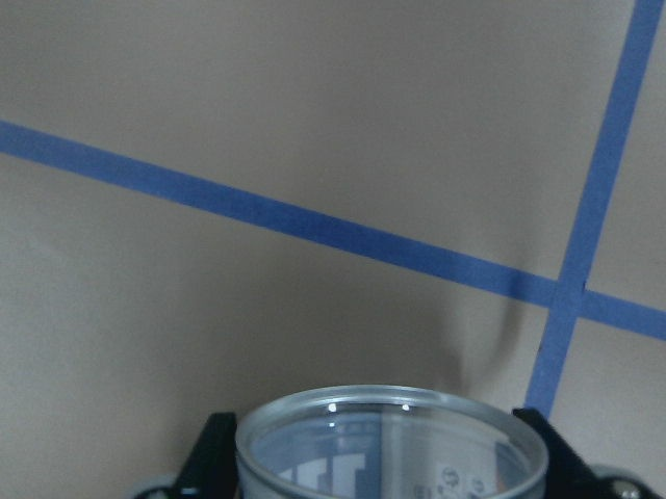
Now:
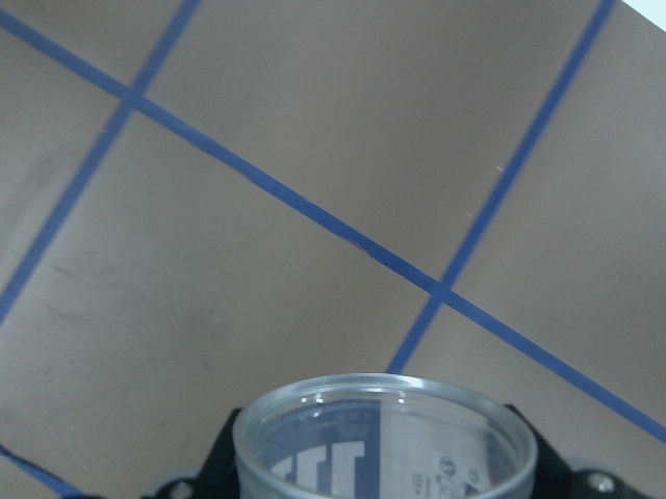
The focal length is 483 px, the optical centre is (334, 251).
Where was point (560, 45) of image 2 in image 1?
out of view
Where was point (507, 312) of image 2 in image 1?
[44, 107]
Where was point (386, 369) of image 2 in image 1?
out of view
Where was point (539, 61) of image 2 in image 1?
out of view
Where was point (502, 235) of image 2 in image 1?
out of view
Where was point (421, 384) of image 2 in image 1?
moved
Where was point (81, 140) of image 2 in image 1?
out of view
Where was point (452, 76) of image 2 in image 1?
out of view
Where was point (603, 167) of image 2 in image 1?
out of view
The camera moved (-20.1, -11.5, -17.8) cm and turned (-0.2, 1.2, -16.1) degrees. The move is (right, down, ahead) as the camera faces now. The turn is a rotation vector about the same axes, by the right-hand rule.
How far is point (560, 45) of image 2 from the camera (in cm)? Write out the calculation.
Same point in image 1: out of view, so can't triangulate
Estimated depth ≈ 33.3 cm
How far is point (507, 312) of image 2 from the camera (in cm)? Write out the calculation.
Same point in image 1: (44, 107)
Lens distortion: small
With the camera's turn undone = (44, 107) rotated by (0.2, -1.2, 16.1) degrees = (82, 26)
Shift in x = 82 - 507 = -425 px
Pixels from centre = 82 - 334 = -252 px
Depth = (focal length · move right - pixels from centre · move ahead) / shift = (483 · (-20.1) - (-252) · (-17.8)) / (-425) = (-9708.3 - 4485.6) / (-425) = -14193.9 / (-425) = 33.4 cm
